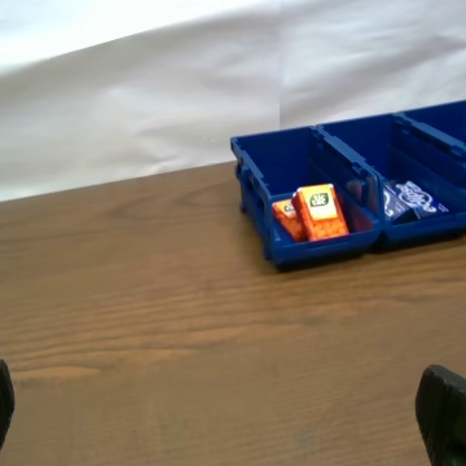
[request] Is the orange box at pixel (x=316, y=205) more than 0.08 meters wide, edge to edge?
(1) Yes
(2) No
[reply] 2
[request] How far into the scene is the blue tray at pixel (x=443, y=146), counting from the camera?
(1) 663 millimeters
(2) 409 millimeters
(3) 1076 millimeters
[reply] 2
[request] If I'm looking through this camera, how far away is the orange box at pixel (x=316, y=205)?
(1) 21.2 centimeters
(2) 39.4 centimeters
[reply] 2
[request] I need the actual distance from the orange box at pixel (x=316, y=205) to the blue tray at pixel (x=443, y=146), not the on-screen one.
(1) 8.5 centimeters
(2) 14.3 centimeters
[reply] 2
